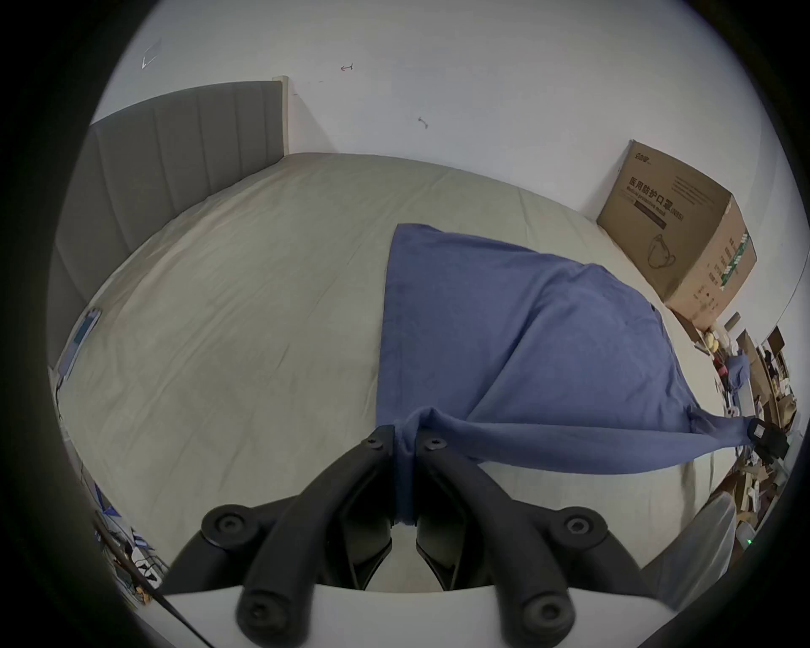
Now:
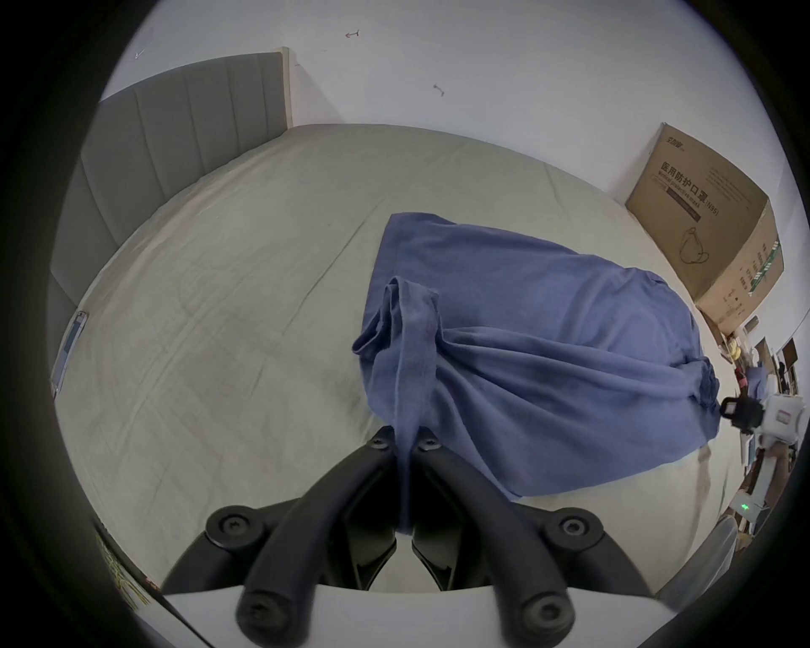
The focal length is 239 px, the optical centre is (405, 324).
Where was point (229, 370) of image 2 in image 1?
[261, 348]
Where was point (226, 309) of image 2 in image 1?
[254, 304]
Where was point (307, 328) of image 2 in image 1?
[325, 317]
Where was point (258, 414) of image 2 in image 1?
[287, 379]
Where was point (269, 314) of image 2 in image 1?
[293, 307]
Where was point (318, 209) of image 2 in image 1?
[325, 230]
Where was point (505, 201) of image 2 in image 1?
[479, 224]
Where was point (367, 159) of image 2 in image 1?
[362, 188]
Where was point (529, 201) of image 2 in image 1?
[500, 222]
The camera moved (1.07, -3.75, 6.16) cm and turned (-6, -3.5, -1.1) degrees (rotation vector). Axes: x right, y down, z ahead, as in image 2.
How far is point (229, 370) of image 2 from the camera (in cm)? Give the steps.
Match in image 1: (261, 348)
Lens distortion: too large to triangulate
Depth ≈ 15.6 cm
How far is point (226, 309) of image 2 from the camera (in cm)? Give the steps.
Match in image 1: (254, 304)
Lens distortion: too large to triangulate
Depth ≈ 18.6 cm
